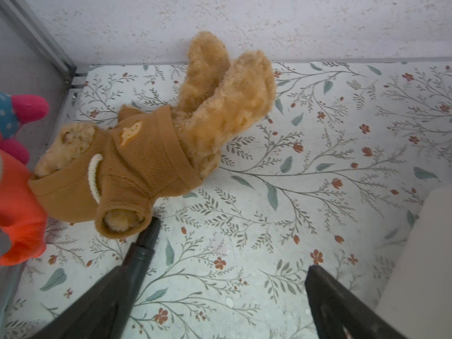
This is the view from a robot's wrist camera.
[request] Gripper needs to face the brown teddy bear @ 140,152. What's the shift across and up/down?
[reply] Roughly 91 millimeters left and 10 millimeters up.
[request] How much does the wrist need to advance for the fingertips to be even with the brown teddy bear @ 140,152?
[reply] About 126 millimeters.
